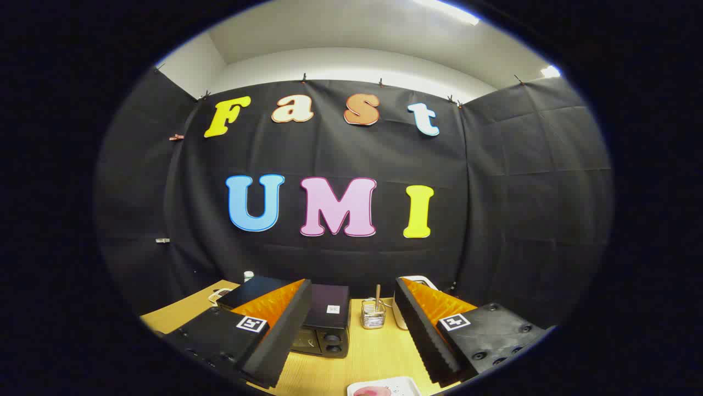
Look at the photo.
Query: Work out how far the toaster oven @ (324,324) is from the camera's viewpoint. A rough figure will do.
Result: Approximately 288mm
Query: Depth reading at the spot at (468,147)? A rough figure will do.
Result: Approximately 962mm
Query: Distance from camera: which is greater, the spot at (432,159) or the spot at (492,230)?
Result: The spot at (432,159)
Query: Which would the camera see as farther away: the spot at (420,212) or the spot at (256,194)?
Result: The spot at (420,212)
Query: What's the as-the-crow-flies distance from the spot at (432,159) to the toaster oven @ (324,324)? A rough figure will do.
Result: Approximately 1020mm
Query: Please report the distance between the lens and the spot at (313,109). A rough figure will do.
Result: Approximately 862mm
